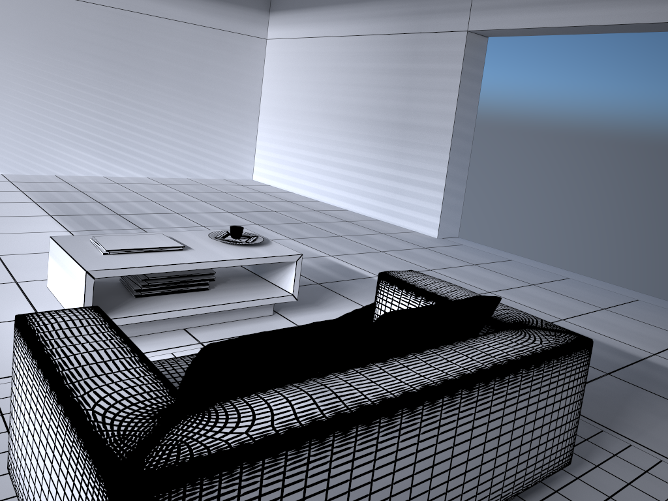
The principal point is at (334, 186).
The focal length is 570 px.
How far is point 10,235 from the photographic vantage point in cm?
440

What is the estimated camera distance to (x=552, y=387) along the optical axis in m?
1.86

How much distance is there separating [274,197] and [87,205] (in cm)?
257

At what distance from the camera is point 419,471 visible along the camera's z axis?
1477 mm

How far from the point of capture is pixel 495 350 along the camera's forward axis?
177cm

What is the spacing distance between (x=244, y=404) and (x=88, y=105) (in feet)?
23.1

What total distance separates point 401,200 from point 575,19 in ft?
8.75

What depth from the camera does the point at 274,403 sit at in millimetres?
1296

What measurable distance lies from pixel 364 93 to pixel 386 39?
2.34 ft

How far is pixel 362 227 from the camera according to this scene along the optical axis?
21.0 feet

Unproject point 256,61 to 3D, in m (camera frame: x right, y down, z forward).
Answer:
(-1.21, -1.94, 8.91)

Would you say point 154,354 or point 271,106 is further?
point 271,106

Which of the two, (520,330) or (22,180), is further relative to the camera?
(22,180)

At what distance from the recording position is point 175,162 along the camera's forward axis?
8.37 metres

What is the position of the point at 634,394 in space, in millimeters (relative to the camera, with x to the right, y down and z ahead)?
(1511, 1045, 2892)

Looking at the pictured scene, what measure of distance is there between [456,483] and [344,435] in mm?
524

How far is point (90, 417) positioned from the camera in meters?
1.16

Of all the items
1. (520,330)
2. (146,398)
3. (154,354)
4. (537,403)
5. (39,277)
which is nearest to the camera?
(146,398)

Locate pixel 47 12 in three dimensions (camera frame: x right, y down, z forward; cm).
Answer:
(-348, -212, 700)

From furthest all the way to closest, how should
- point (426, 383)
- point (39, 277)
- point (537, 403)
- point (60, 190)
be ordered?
point (60, 190) > point (39, 277) > point (537, 403) > point (426, 383)

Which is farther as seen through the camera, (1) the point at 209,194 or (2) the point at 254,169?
(2) the point at 254,169

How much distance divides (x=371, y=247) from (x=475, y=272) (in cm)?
100

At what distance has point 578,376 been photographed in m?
1.97
